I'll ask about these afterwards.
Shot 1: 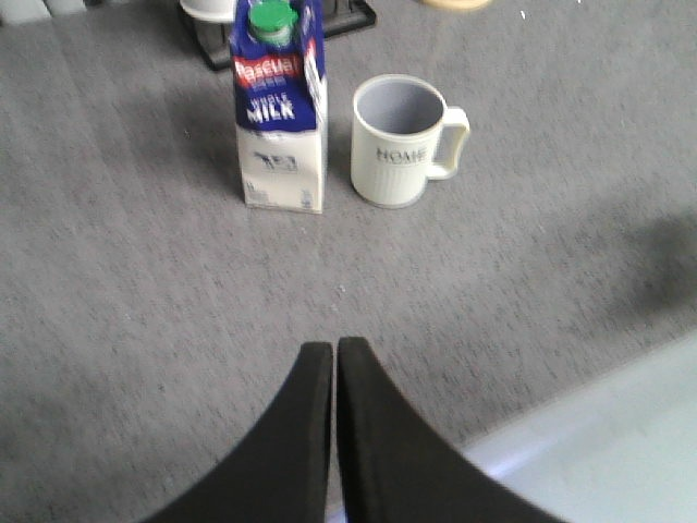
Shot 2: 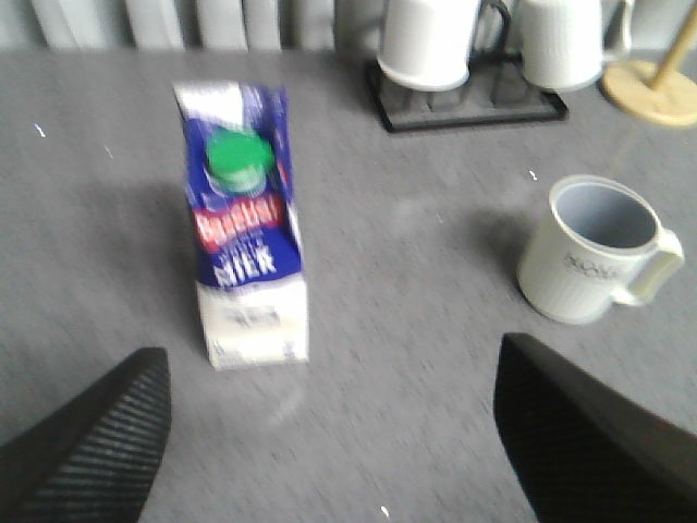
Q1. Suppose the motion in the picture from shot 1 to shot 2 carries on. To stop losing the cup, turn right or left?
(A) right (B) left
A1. A

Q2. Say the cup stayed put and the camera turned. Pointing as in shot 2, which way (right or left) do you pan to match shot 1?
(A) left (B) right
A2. B

